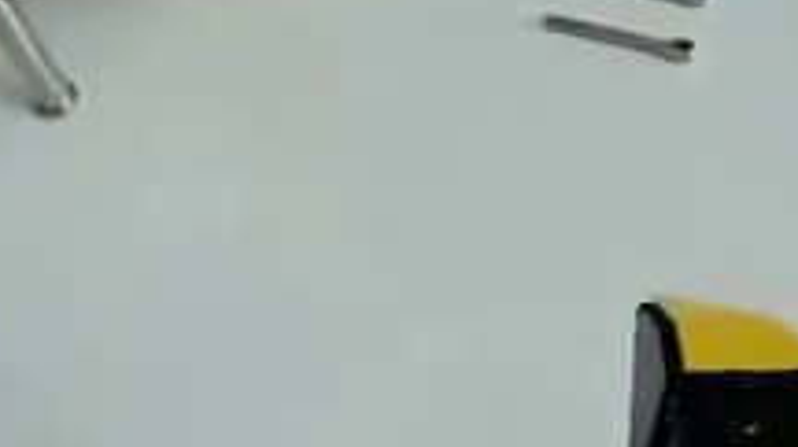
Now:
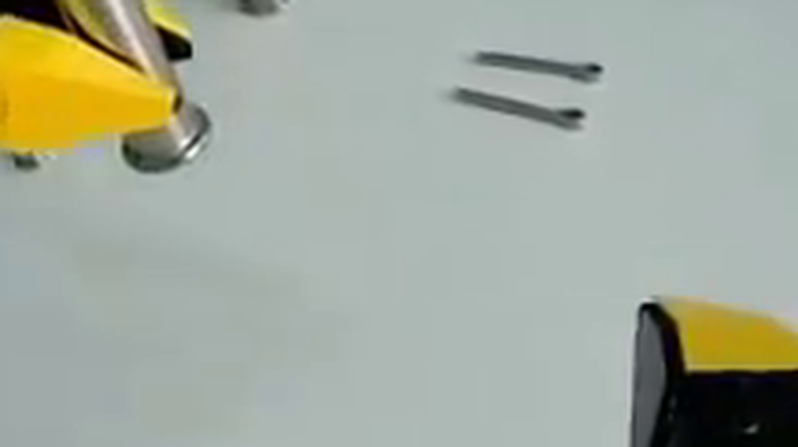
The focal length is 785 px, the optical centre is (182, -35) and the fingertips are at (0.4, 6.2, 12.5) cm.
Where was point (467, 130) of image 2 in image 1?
[557, 61]
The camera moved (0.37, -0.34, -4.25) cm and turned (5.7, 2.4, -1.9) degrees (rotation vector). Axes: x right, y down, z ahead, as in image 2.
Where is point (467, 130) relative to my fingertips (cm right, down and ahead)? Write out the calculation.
In image 1: (557, 61)
Lens distortion: too large to triangulate
Depth: about 27.1 cm
Right of the camera: about 10.5 cm
Down from the camera: about 6.0 cm
From the fingertips = (right, down, depth) - fingertips = (10.5, 6.0, 27.1) - (0.4, 6.2, 12.5) = (10.1, -0.2, 14.6) cm
Between the fingers? no
